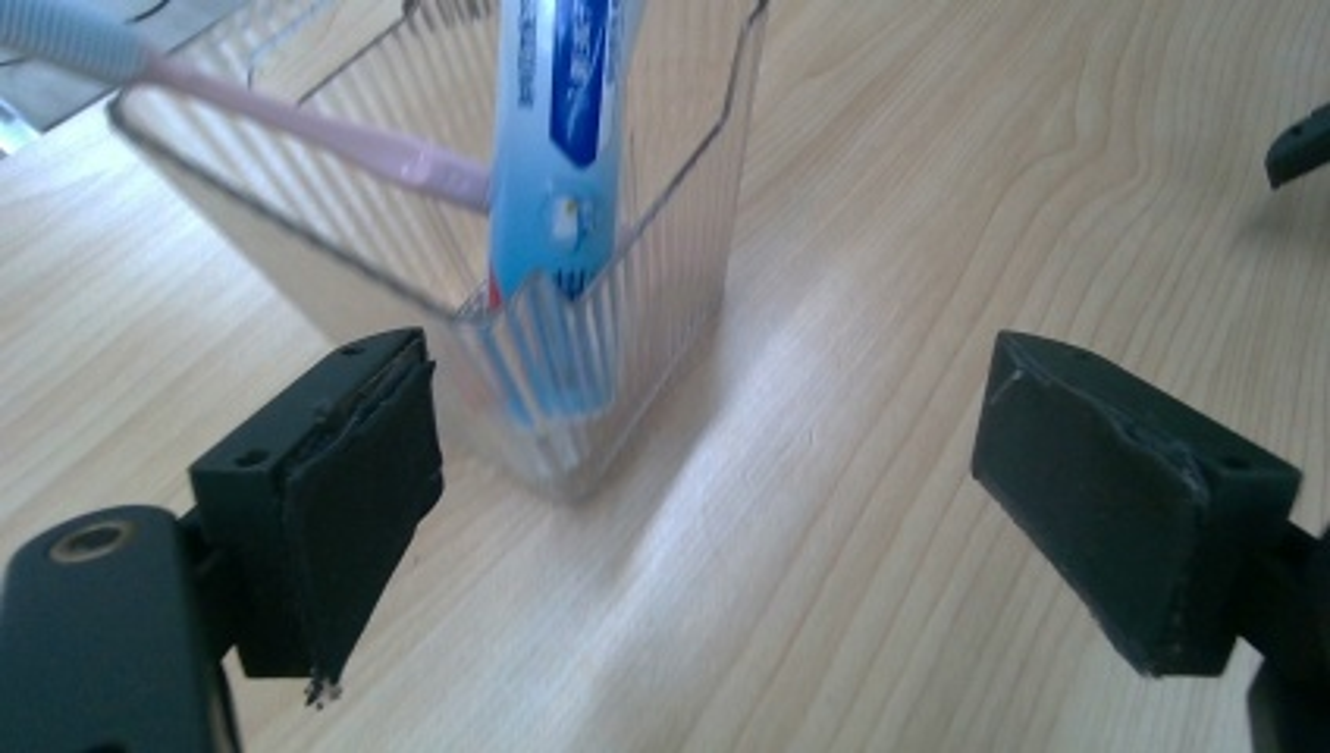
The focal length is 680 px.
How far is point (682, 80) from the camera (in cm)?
19.9
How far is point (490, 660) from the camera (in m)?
0.184
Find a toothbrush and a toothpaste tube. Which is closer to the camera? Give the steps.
Toothbrush: at (61, 32), depth ≈ 11.7 cm
Toothpaste tube: at (559, 39), depth ≈ 14.0 cm
Comparison: 11.7 < 14.0
Answer: toothbrush
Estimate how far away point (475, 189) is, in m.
0.176
